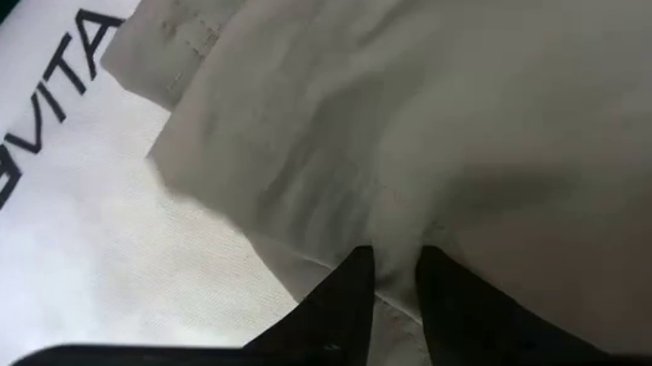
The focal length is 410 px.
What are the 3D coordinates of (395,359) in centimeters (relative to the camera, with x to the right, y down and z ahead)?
(1.9, 4.9, 10.8)

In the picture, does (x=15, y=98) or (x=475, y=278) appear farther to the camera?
(x=15, y=98)

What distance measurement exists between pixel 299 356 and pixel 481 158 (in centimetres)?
7.8

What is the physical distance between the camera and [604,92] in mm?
89

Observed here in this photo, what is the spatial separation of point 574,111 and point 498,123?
0.02 m

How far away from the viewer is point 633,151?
0.09 metres

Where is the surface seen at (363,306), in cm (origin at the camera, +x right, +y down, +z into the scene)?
(0.8, 2.6, 8.2)

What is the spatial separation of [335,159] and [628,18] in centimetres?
7.5

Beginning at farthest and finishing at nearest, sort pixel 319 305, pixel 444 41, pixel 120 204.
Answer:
pixel 120 204
pixel 444 41
pixel 319 305

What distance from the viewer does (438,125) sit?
10.2cm

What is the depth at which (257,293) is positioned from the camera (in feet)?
0.40

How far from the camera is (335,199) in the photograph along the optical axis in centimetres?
11.1

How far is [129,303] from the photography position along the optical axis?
0.14m

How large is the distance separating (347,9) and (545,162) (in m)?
0.06

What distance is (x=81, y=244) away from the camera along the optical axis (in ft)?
0.49

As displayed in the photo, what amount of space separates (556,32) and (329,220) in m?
0.07

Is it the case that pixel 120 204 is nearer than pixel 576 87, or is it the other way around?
pixel 576 87

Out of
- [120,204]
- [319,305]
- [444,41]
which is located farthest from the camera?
[120,204]

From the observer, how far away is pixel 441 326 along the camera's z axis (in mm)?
81

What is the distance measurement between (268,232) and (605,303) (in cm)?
8.9

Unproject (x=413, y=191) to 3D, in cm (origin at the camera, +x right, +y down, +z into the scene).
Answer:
(2.3, 0.2, 10.3)

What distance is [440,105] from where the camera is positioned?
102mm
